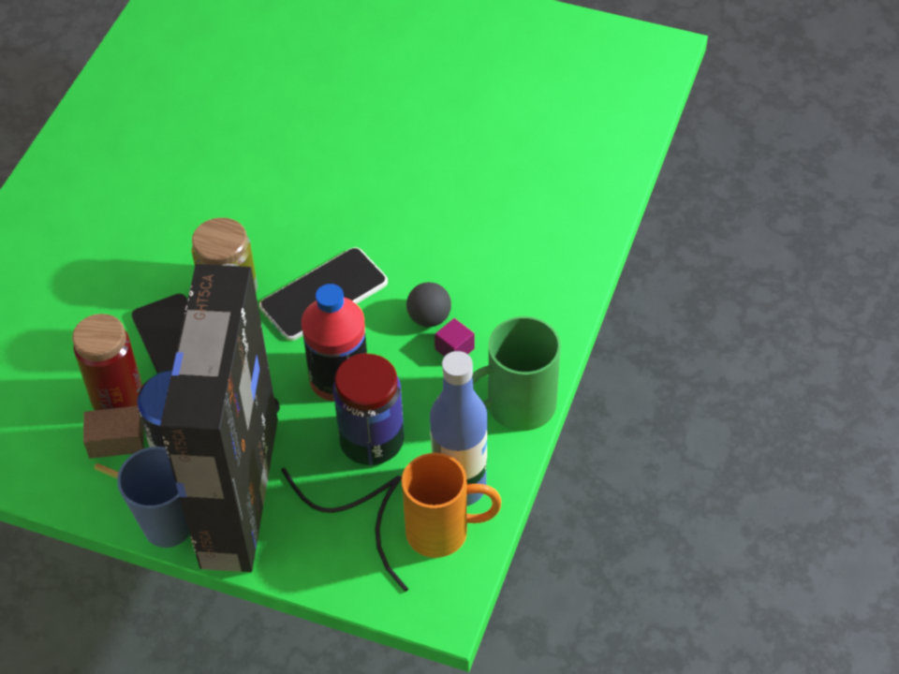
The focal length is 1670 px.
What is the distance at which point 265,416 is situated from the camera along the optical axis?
1.831m

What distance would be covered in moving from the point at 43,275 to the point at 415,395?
0.493 metres

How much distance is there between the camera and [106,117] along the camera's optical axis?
2208 millimetres

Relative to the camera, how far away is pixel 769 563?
8.386ft

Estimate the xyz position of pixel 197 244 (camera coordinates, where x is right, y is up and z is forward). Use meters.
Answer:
(-0.293, 0.107, 1.945)

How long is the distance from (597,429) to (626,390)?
9.0 centimetres

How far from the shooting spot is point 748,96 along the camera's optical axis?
3.143m

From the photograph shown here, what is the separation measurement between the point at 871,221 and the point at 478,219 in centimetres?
111.8

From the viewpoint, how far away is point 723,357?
109.72 inches

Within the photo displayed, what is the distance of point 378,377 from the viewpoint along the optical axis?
1800 millimetres

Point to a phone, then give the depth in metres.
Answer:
[302,289], 2.021 metres

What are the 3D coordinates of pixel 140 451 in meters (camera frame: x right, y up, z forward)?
(-0.328, -0.121, 1.773)

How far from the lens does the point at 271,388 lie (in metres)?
1.858

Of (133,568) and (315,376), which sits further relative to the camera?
(133,568)

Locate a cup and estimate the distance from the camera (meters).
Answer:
(153,489), 1.820 meters

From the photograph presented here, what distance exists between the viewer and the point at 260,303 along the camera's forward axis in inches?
79.10

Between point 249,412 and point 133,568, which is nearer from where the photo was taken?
point 249,412

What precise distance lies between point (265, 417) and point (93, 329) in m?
0.213

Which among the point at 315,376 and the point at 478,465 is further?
the point at 315,376
